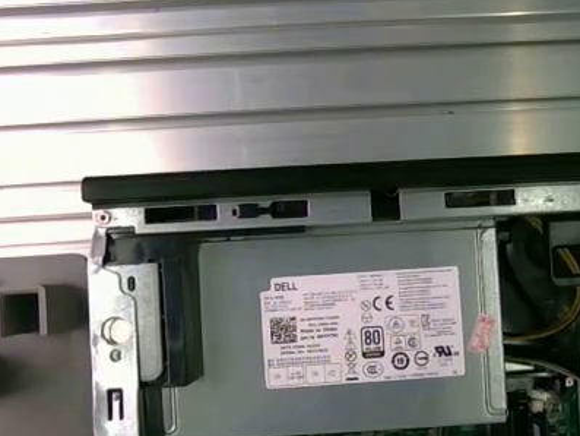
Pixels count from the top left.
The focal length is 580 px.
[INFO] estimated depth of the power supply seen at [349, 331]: 22.0 cm
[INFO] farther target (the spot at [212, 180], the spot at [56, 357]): The spot at [56, 357]
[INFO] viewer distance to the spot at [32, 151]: 39.8 cm
